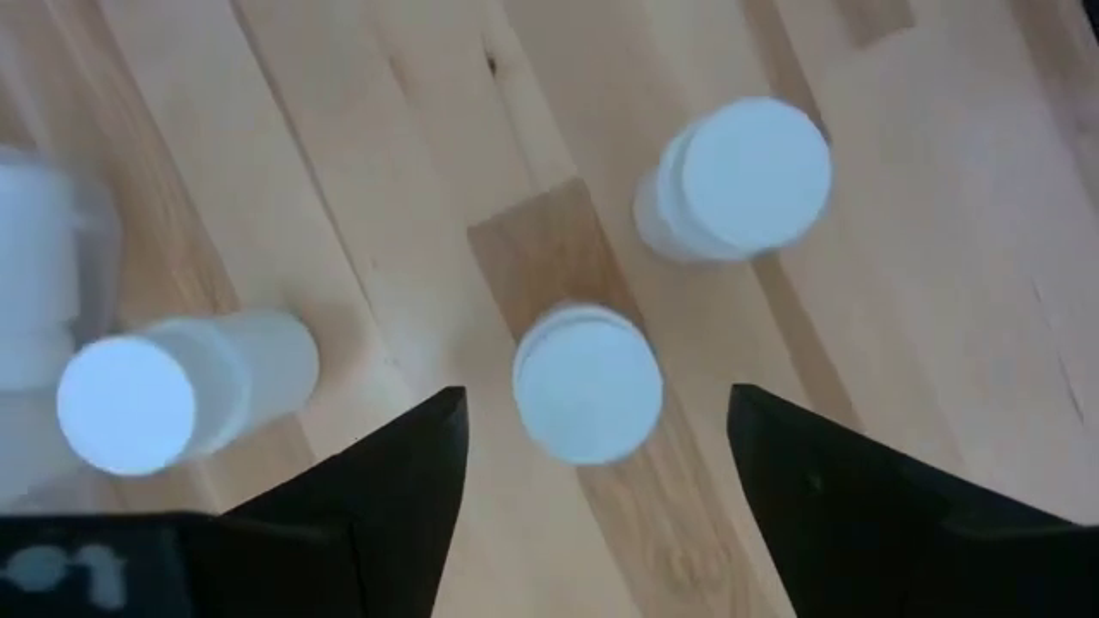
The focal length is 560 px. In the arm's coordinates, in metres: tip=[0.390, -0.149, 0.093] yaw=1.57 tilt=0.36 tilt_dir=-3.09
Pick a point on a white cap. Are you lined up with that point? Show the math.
White cap: at (586, 375)
Spot straight below the gripper: (598, 395)
Gap right in the image ≈ -0.003 m
Gap up in the image ≈ 0.005 m
Image right, in the arm's axes = (cos(yaw), sin(yaw)) = (cos(1.57), sin(1.57)) = (0.001, 1.000)
Image up, in the arm's axes = (-sin(yaw), cos(yaw)) = (-1.000, 0.001)
Move = gap right * image right + gap up * image up = -0.003 * (0.001, 1.000) + 0.005 * (-1.000, 0.001) = (-0.005, -0.003) m
New position = tip + move = (0.390, -0.149) + (-0.005, -0.003) = (0.385, -0.152) m
Distance to move = sqrt((-0.005)^2 + (-0.003)^2) = 0.006 m
Lined up (within 0.02 m)? 0.006 < 0.02, so yes
